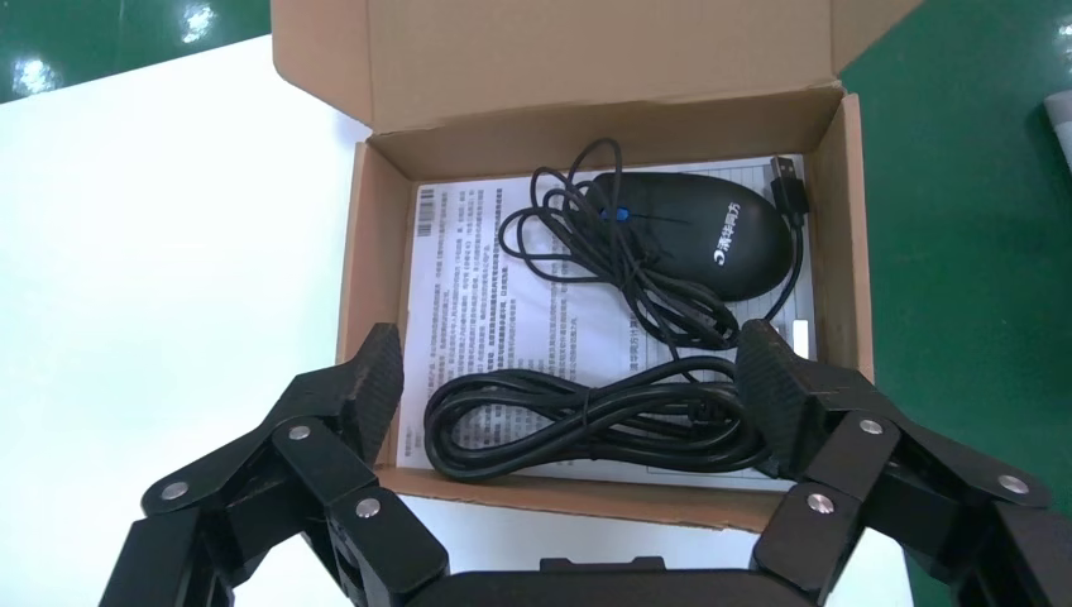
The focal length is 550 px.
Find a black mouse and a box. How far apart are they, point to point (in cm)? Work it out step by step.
Black mouse: at (712, 230), depth ~ 25.7 cm
Box: at (486, 82), depth ~ 26.8 cm
Difference across the image ~ 13.0 cm
Depth difference = 26.8 - 25.7 = 1.1 cm
Distance = sqrt(difference across the image**2 + depth difference**2) = sqrt(13.0**2 + 1.1**2) = 13.0 cm
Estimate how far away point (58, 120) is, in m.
0.430
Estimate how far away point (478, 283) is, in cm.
31.6
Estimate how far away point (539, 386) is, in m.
0.280
